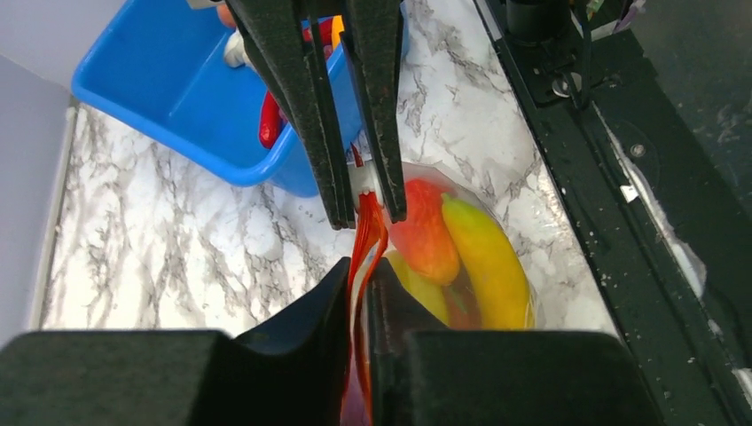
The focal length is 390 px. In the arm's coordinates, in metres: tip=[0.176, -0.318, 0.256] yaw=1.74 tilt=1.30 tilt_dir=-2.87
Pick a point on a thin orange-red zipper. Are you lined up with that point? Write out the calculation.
Thin orange-red zipper: pixel (364, 232)
Going straight down, the gripper lands at: (460, 332)
Gap right in the picture ≈ 0.015 m (as if seen from straight overhead; perspective puts the point's pixel left of the landing spot)
Gap up in the picture ≈ -0.001 m
Picture right, in the arm's axes = (cos(yaw), sin(yaw)) = (cos(1.74), sin(1.74)) = (-0.168, 0.986)
Picture up, in the arm's axes = (-sin(yaw), cos(yaw)) = (-0.986, -0.168)
Move = gap right × picture right + gap up × picture up = 0.015 × (-0.168, 0.986) + (-0.001) × (-0.986, -0.168) = (-0.002, 0.015) m
Goal = tip + move = (0.176, -0.318) + (-0.002, 0.015) = (0.174, -0.303) m
Length of the move = √((-0.002)² + 0.015²) = 0.015 m
Lined up (within 0.02 m)? 0.015 < 0.02, so yes
